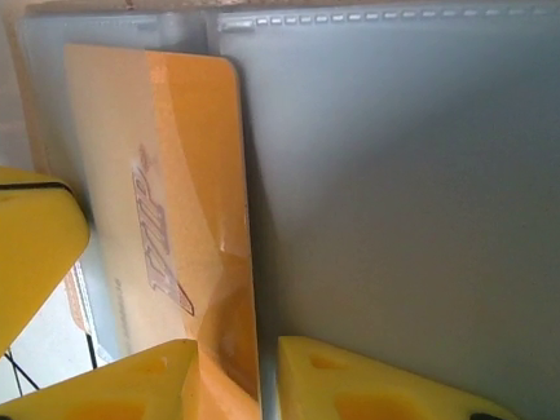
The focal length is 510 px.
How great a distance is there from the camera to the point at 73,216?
0.12 m

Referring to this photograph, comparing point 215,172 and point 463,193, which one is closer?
point 463,193

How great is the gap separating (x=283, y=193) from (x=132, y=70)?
0.04m

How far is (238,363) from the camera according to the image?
0.10 m

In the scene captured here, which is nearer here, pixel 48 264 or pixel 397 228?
pixel 397 228

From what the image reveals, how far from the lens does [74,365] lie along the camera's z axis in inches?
7.62

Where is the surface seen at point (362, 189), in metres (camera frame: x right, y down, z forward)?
(0.011, -0.003, 0.069)

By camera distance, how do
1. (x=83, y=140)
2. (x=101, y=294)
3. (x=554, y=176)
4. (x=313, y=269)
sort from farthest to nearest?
1. (x=101, y=294)
2. (x=83, y=140)
3. (x=313, y=269)
4. (x=554, y=176)

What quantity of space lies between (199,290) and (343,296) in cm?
3.1

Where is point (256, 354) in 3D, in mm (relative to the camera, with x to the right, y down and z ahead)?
(-4, 25, 92)

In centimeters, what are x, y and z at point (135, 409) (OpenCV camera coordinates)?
(-2.0, 2.7, 6.9)

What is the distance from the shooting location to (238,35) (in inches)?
2.84

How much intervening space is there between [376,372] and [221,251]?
0.03 m

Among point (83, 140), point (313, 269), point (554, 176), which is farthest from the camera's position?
point (83, 140)

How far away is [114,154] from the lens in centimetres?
10.4

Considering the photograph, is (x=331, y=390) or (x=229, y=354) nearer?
(x=331, y=390)

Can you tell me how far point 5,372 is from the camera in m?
0.28

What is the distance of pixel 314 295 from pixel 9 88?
0.413ft

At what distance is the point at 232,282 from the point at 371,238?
0.03 meters

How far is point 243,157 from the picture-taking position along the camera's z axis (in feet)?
0.26

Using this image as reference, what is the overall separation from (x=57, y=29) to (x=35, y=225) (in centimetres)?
4.4

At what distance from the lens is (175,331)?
11.0 cm

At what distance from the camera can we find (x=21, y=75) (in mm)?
141
